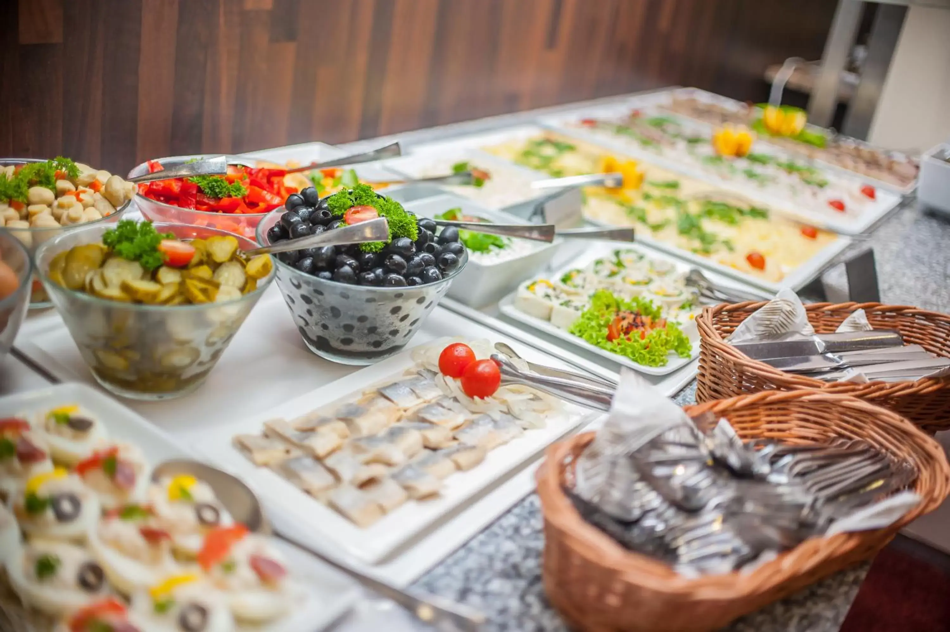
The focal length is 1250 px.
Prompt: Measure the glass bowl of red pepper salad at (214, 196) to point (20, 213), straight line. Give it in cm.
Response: 20.5 cm

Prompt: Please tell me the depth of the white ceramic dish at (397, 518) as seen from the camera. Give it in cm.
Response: 101.5 cm

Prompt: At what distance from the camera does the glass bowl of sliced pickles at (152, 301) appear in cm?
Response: 105.3 cm

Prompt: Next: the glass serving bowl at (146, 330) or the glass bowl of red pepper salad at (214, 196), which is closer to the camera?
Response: The glass serving bowl

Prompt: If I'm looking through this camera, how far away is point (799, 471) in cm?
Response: 102.6 cm

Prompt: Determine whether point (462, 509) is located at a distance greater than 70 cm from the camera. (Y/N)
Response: Y

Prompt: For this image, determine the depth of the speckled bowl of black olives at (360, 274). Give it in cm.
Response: 115.5 cm

